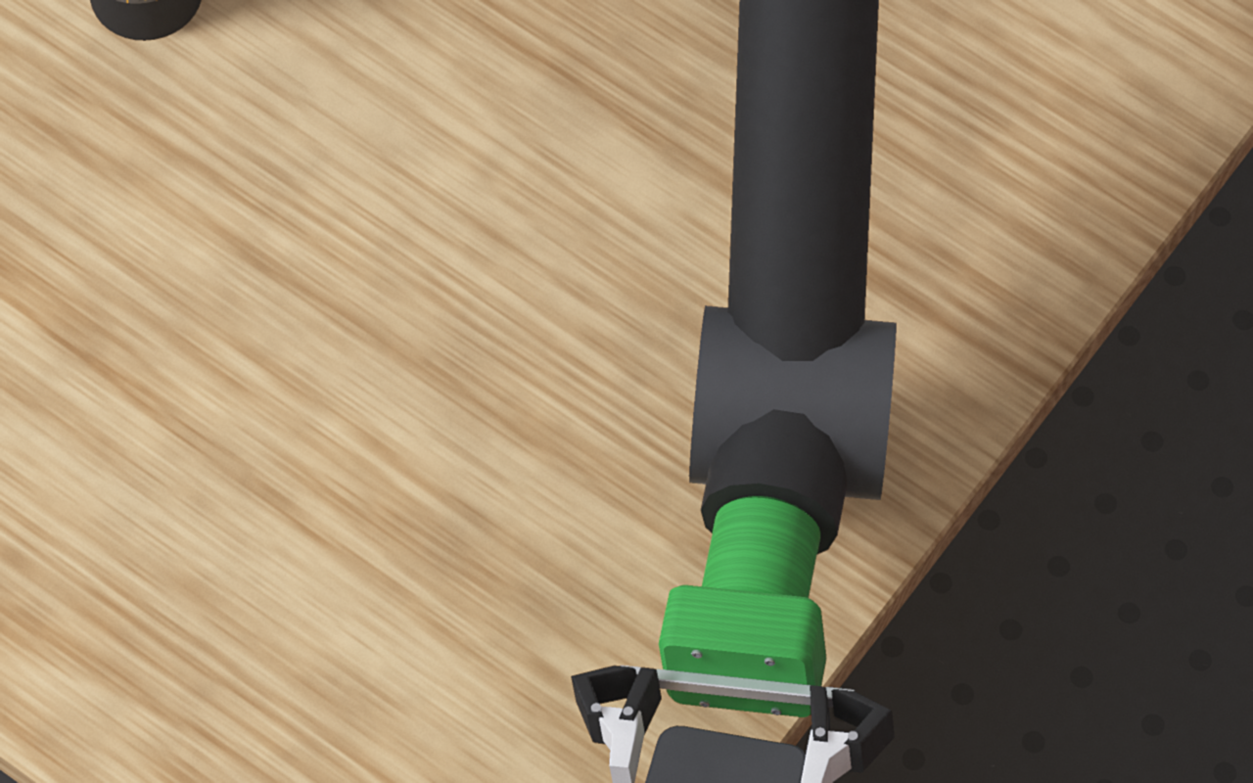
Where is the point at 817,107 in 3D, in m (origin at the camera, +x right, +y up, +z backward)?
(0.090, 0.134, -2.111)

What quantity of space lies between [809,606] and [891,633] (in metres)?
0.819

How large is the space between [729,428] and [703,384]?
24 millimetres

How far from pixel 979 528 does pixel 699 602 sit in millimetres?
860

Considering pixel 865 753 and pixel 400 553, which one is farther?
pixel 400 553

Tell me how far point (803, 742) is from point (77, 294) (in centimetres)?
73.5

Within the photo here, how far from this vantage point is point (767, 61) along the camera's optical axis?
6.931 ft

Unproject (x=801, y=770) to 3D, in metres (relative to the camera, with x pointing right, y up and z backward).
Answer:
(0.080, -0.173, -2.048)

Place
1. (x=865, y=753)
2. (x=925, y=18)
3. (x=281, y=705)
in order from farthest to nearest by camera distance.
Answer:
(x=925, y=18)
(x=281, y=705)
(x=865, y=753)

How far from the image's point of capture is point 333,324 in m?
2.287

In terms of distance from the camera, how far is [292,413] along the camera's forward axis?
89.23 inches

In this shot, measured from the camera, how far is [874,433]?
2129 mm

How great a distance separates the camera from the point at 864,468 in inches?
84.19

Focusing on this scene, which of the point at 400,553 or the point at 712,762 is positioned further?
the point at 400,553

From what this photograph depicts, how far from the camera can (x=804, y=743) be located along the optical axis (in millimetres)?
2852

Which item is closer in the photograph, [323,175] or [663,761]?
[663,761]

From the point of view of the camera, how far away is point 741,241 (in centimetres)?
214.0

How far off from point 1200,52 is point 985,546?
62.5cm

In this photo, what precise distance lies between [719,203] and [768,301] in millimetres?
192

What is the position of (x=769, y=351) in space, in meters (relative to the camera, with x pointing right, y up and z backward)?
(0.068, 0.019, -2.137)

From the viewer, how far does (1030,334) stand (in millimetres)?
2285

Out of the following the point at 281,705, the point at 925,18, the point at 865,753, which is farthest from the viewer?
the point at 925,18

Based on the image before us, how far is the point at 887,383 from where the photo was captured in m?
2.130
